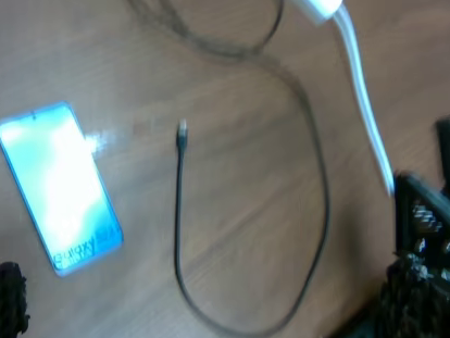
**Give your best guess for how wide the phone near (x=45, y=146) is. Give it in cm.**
Maybe 7.4cm.

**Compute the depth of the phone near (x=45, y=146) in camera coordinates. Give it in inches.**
That's 14.1in.

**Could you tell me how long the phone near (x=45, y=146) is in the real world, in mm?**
It's 164mm long.

